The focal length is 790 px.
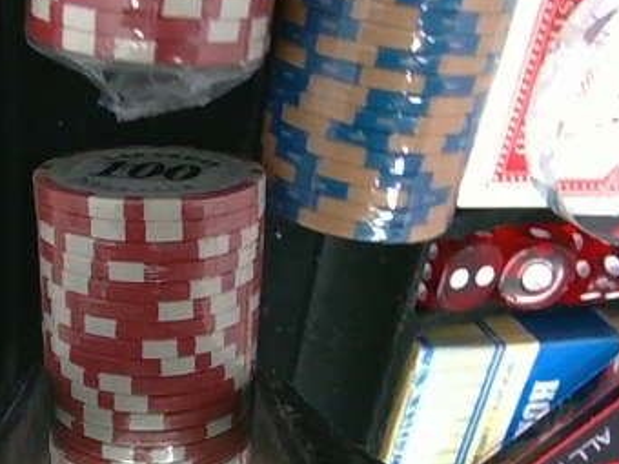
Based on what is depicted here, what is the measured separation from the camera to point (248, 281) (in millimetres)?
130

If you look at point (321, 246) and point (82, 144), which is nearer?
point (82, 144)

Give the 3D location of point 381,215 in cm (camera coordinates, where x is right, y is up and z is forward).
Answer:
(1.2, 0.3, 14.3)

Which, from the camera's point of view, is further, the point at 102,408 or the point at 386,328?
the point at 386,328

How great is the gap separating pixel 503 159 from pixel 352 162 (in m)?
0.049

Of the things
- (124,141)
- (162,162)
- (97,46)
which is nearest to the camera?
(97,46)

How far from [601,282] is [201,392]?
11.2cm

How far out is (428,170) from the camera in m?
0.142

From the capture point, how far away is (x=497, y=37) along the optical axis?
0.140 metres

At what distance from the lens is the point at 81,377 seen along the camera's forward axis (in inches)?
4.95

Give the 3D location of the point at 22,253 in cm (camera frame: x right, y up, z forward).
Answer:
(-5.2, -0.4, 13.7)

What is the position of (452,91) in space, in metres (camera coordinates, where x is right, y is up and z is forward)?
(0.022, 0.023, 0.137)

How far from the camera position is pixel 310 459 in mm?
98

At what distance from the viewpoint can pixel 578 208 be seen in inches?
7.31

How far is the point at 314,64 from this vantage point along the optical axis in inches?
5.36

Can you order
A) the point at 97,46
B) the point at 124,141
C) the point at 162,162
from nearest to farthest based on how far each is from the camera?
the point at 97,46 → the point at 162,162 → the point at 124,141

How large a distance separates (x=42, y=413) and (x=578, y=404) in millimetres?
143

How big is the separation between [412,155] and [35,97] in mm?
67

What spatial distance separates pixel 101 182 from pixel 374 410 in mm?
102

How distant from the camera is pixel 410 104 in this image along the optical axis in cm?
13.5

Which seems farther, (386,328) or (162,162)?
(386,328)

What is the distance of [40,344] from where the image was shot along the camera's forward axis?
149mm

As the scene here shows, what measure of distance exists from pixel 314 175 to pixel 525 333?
0.086 meters
